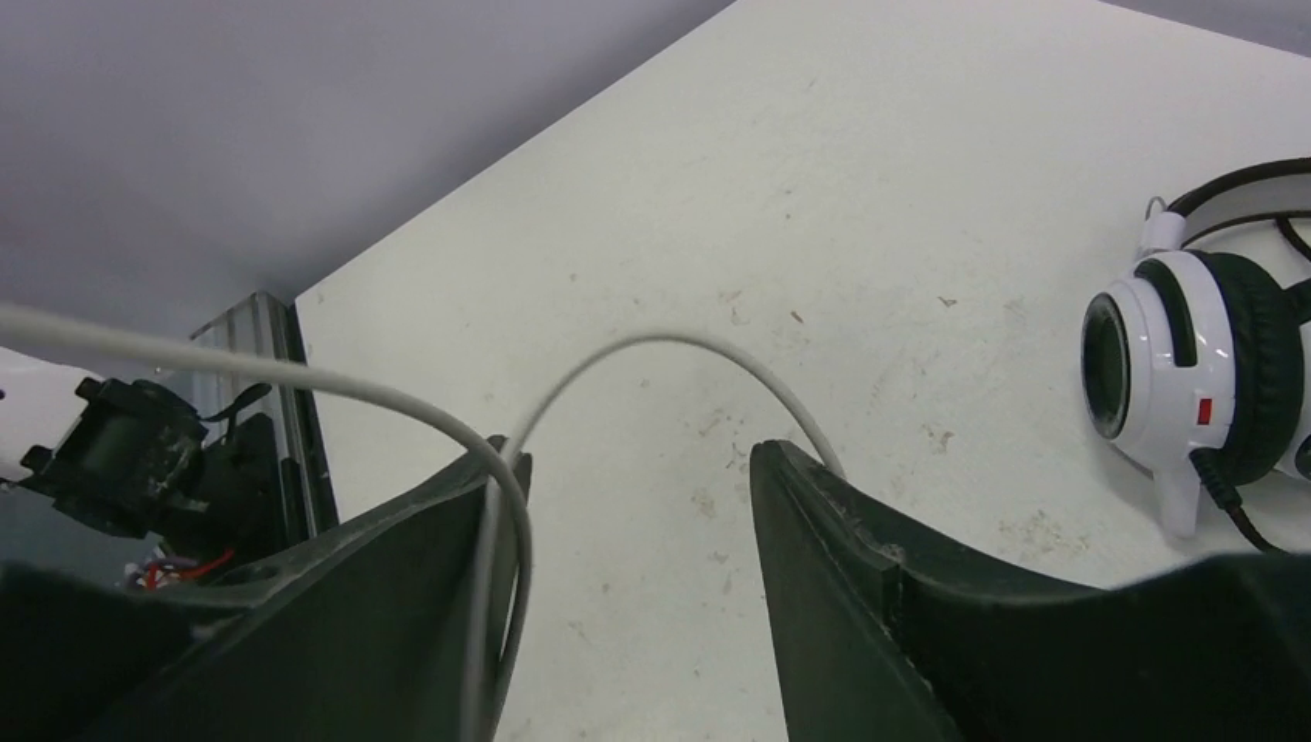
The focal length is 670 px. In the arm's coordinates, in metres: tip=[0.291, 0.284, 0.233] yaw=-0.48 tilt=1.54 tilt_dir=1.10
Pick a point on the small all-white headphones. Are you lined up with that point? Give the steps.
Small all-white headphones: pixel (1194, 325)
Going straight down, the gripper lands at: (808, 687)
Offset right in the picture ≈ 0.179 m
Offset up in the picture ≈ 0.092 m
Picture right, in the arm's axes = (cos(yaw), sin(yaw)) = (cos(-0.48), sin(-0.48)) = (0.887, -0.462)
Picture up, in the arm's axes = (-sin(yaw), cos(yaw)) = (0.462, 0.887)
Move = offset right × picture right + offset up × picture up = 0.179 × (0.887, -0.462) + 0.092 × (0.462, 0.887) = (0.201, -0.001) m
Goal = tip + move = (0.291, 0.284) + (0.201, -0.001) = (0.492, 0.283) m
Distance to move = √(0.201² + (-0.001)²) = 0.201 m
Lined up (within 0.02 m)? 0.201 ≥ 0.02, so no
